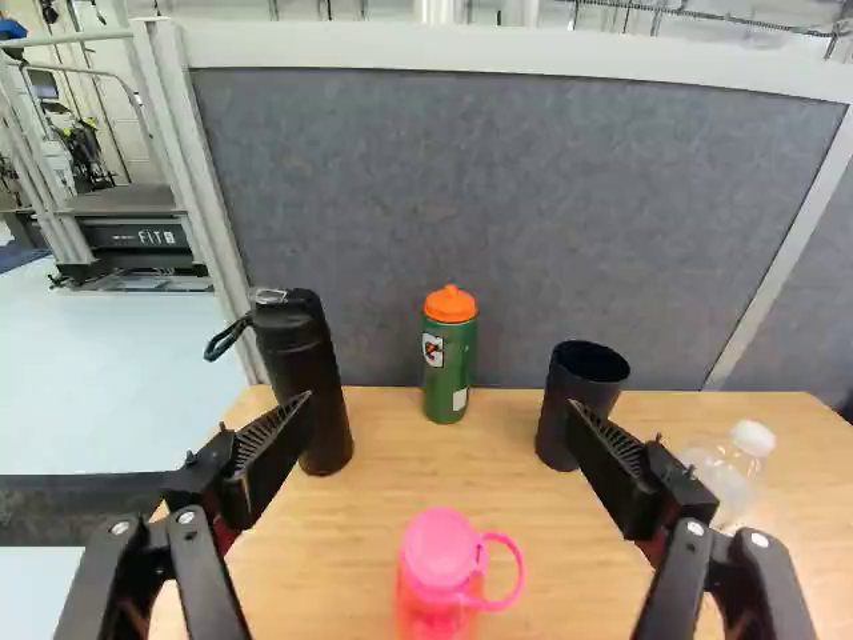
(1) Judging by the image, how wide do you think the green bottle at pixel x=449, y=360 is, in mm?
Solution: It measures about 73 mm.
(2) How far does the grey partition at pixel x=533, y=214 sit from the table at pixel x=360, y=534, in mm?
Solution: Estimated: 470 mm.
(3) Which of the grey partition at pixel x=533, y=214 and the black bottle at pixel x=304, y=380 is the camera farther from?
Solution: The grey partition is further.
